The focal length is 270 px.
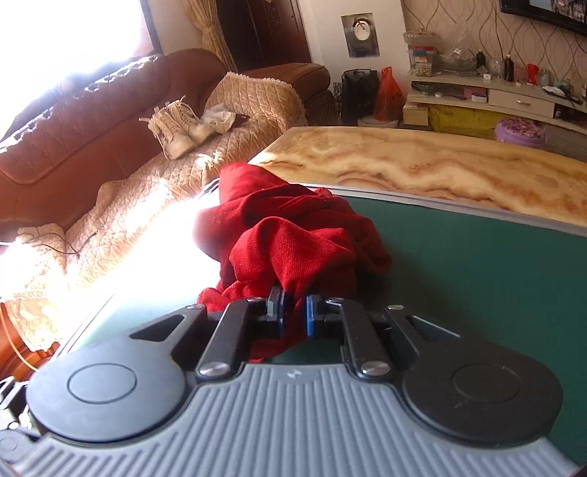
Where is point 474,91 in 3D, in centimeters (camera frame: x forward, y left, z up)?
(131.0, -111.6, 84.2)

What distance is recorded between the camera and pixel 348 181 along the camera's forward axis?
448mm

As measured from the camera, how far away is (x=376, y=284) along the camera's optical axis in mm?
267

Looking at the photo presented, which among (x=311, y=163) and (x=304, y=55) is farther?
(x=304, y=55)

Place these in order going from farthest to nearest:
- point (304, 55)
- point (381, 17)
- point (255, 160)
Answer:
point (304, 55) → point (381, 17) → point (255, 160)

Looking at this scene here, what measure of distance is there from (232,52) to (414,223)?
2.619 m

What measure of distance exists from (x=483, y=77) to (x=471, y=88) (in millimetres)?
133

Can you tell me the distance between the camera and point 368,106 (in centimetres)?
176.3

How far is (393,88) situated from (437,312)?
1.804m

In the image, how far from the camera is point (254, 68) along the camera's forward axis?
2.432 meters

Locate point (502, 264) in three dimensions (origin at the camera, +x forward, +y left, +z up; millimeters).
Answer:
(238, -227, -43)

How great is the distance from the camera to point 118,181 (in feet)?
3.254

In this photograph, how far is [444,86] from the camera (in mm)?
1424

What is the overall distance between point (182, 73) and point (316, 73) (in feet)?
2.495

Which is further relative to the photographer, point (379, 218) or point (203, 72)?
point (203, 72)

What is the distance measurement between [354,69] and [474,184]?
5.861 feet

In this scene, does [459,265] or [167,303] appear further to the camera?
[167,303]

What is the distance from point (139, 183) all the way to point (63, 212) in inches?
16.19

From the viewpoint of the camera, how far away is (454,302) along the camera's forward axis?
8.88 inches

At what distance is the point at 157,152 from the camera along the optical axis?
1.167 meters

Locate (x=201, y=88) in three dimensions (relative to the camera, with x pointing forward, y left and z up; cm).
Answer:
(138.3, 55.4, 79.4)

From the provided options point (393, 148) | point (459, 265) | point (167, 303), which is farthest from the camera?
point (393, 148)

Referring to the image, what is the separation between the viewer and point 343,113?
1.838 m
